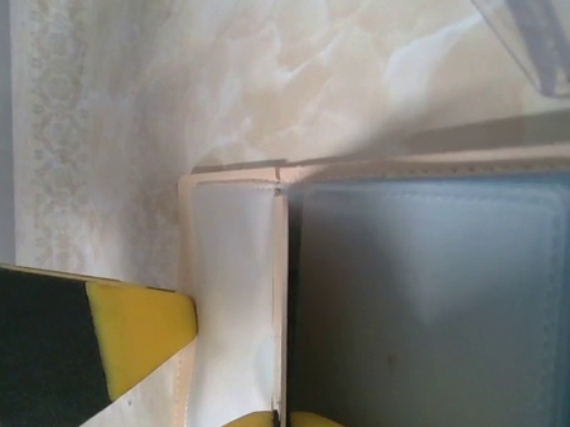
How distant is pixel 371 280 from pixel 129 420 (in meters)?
0.189

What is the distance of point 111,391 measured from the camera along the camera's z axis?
13.7 cm

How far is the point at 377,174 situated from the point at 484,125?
0.025 metres

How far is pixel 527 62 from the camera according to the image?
0.078 meters

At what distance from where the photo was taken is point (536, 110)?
7.6cm

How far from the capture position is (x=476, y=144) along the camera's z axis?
0.085m

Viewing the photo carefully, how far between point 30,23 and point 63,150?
185mm

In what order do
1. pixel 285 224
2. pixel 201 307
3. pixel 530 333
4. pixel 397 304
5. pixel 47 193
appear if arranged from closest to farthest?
pixel 530 333, pixel 397 304, pixel 285 224, pixel 201 307, pixel 47 193

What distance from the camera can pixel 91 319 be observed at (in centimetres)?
13.8

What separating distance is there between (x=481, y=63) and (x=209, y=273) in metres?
0.107

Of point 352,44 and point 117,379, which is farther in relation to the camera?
point 117,379

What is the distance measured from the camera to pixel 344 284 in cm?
11.1

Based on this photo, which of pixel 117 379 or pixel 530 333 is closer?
pixel 530 333

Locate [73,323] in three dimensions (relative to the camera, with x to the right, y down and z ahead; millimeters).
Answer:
(-59, 31, 136)

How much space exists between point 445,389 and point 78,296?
10.1 centimetres

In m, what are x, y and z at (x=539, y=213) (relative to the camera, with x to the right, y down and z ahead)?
(0.038, 0.000, 0.074)

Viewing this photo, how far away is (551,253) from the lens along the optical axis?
73mm

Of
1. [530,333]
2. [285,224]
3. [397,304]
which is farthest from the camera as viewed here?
[285,224]

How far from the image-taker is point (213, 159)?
0.164m

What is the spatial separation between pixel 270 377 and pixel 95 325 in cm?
5.2

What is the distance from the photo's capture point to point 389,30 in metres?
0.102

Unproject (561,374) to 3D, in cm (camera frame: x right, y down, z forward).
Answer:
(4.0, 2.4, 7.1)

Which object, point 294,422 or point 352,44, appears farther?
point 352,44
